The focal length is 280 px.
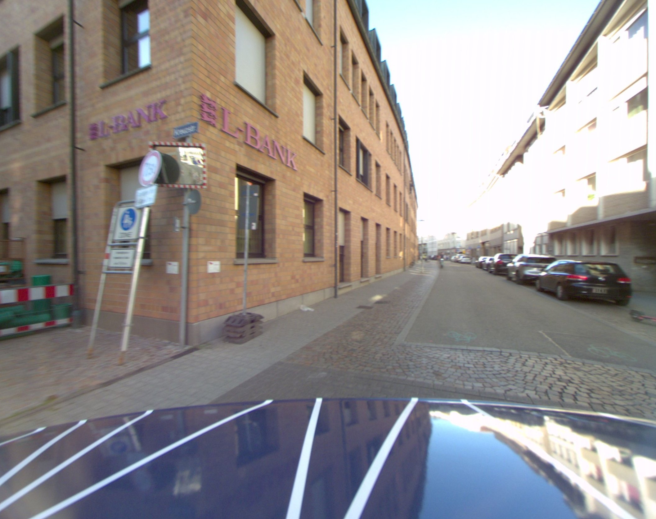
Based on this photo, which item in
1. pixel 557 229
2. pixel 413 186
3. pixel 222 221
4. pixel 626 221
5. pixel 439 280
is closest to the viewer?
pixel 222 221

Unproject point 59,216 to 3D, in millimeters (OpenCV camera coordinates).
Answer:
(-6920, -1103, 7044)

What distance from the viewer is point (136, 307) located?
5.33 meters

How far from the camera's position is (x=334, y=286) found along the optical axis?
10.8 metres

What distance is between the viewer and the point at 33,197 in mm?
6989

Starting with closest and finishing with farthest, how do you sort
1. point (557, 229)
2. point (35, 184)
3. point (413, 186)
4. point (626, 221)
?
1. point (35, 184)
2. point (626, 221)
3. point (557, 229)
4. point (413, 186)

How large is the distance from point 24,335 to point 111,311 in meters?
1.58

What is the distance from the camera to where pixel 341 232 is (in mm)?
12373

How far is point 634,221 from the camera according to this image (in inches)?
489

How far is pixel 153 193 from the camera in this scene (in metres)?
4.45

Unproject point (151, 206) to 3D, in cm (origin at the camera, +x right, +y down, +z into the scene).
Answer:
(-271, -81, 423)

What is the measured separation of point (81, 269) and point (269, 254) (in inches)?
163

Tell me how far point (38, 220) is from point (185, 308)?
5850 millimetres

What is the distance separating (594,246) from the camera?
51.9 ft

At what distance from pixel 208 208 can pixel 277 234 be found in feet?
7.46

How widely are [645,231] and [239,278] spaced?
55.3ft

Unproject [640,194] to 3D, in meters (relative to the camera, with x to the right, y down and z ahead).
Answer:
(12.16, -2.54, 11.39)

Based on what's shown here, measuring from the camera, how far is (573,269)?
32.6 ft

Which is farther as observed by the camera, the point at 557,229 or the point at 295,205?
the point at 557,229

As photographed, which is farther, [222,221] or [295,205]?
[295,205]

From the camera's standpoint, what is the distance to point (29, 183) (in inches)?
276

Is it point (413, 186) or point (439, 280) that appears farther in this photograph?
point (413, 186)

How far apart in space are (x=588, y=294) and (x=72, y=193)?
48.1ft
